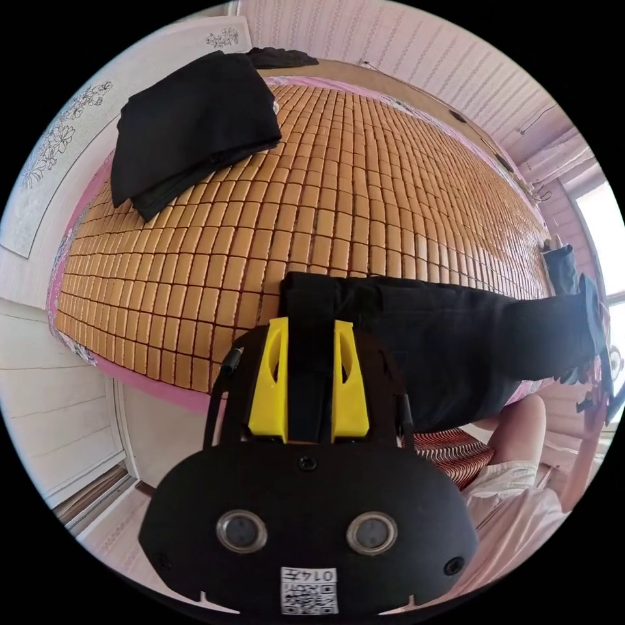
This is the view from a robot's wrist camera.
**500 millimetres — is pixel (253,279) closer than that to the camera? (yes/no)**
Yes

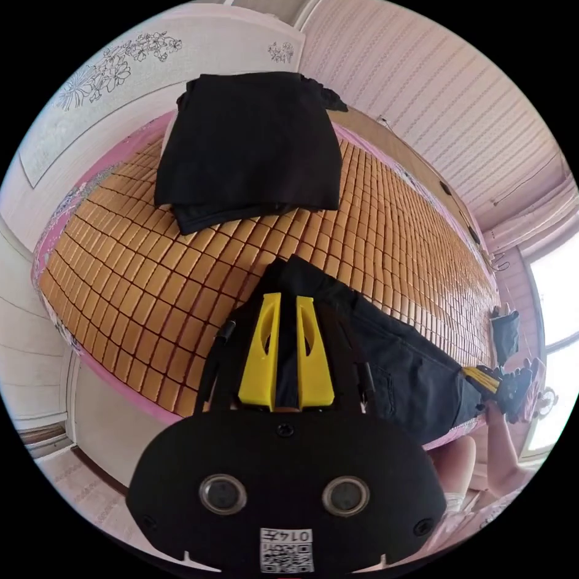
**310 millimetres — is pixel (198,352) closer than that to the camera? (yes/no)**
Yes

